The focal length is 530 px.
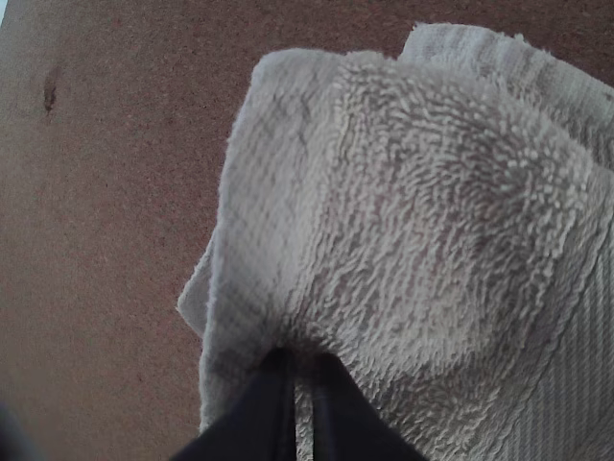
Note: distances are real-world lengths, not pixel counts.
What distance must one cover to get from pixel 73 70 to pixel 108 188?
6.9 cm

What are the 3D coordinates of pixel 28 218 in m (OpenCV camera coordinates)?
(-0.164, -0.014, 0.262)

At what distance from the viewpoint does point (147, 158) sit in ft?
0.645

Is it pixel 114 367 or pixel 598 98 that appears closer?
pixel 598 98

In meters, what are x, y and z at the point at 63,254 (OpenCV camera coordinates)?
(-0.128, 0.007, 0.243)

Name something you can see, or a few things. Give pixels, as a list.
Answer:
- towel (432, 202)

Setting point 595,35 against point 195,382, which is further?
point 195,382

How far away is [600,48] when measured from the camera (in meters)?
0.106

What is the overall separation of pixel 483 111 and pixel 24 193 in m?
0.258

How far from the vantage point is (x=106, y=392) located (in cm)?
24.1

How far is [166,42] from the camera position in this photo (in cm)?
18.4

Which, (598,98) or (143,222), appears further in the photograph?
(143,222)

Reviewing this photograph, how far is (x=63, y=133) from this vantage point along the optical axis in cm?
23.0

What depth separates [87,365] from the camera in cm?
24.7

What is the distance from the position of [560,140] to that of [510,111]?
0.013 meters

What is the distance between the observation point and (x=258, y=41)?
6.36 inches

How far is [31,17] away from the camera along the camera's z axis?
0.813 feet

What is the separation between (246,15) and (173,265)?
97mm
